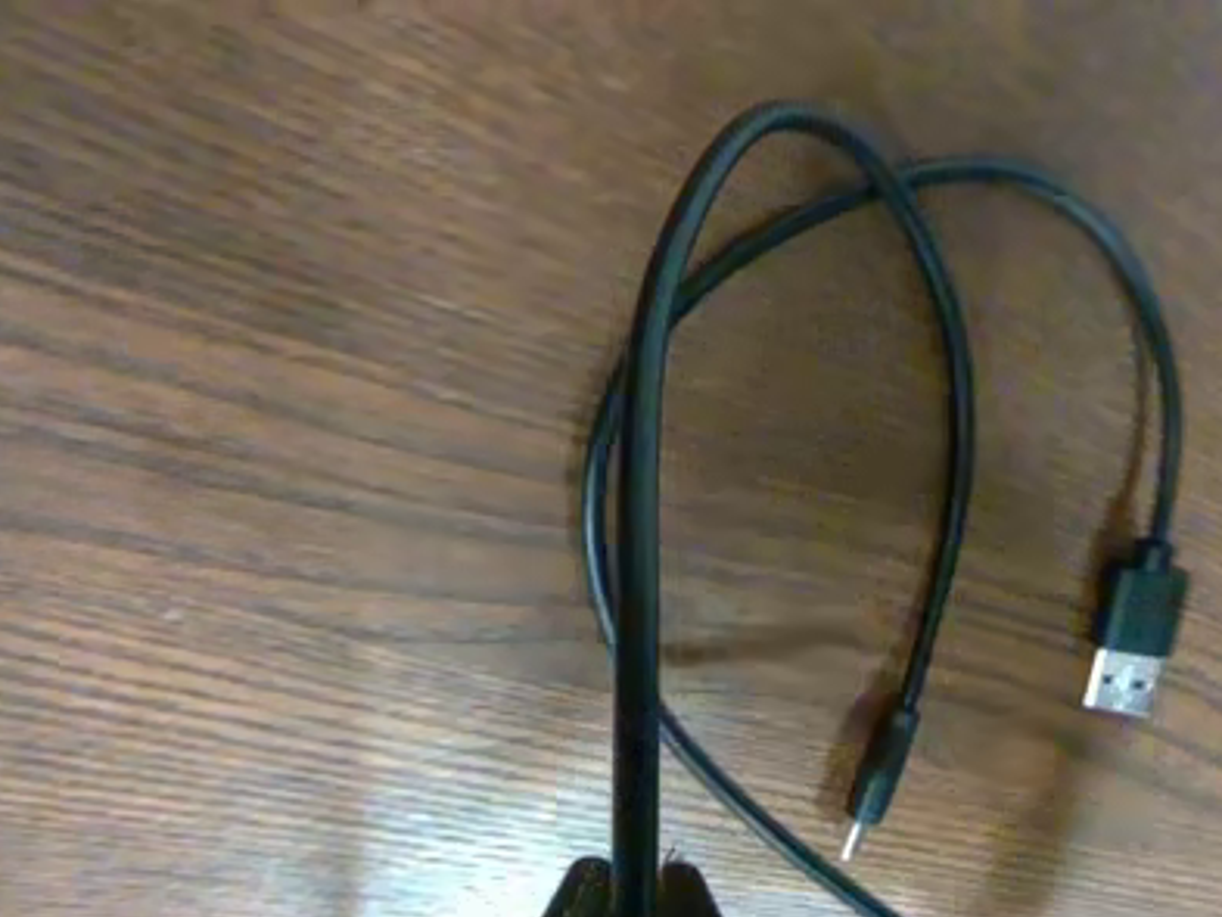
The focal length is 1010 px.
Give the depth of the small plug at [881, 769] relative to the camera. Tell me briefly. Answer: It's 18.3cm away.
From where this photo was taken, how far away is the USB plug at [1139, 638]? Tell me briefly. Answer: Maybe 19.8cm.
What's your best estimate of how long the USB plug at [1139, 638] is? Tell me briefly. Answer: It's about 3.6cm long.
